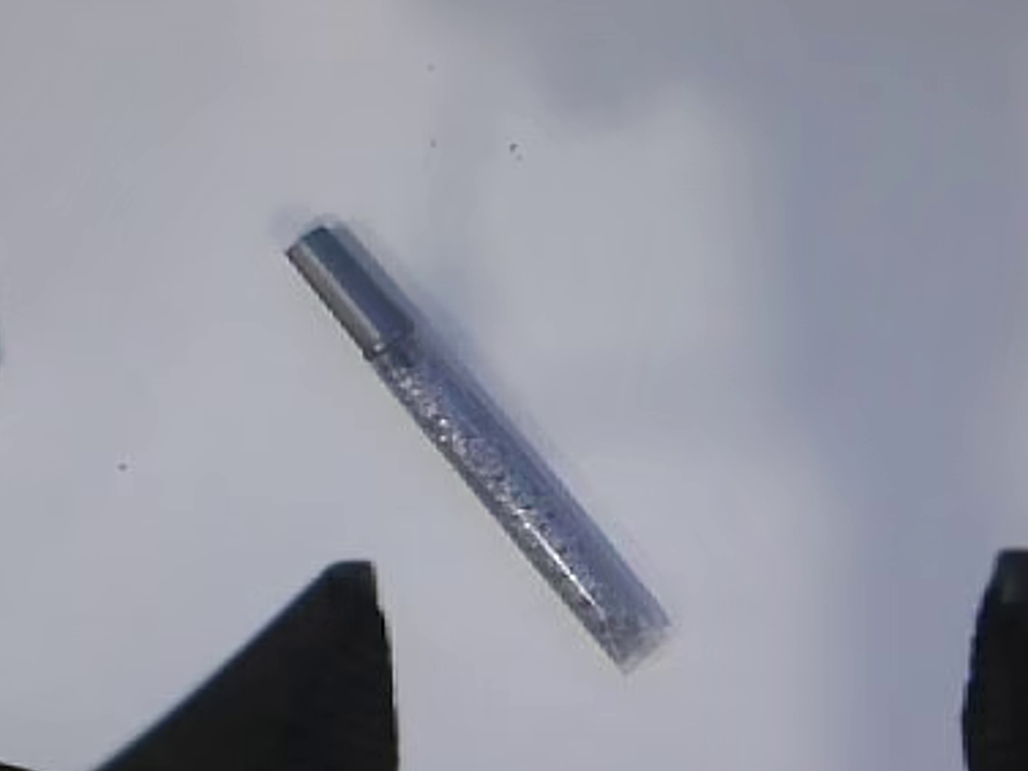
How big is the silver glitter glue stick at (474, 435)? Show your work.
Actual size ≈ 12.9 cm
Opposite edges: (307, 232), (650, 649)
Size in pixels = √((650 - 307)² + (649 - 232)²) = 540 px
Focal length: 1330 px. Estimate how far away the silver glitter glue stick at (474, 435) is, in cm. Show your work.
Depth = focal length × actual size / size in pixels = 1330 × 12.9 / 540 = 31.8 cm
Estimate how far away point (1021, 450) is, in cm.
33.0
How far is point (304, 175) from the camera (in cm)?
32.1
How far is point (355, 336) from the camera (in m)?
0.314
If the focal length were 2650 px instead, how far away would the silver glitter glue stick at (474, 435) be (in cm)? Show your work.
Depth = focal length × actual size / size in pixels = 2650 × 12.9 / 540 = 63.3 cm
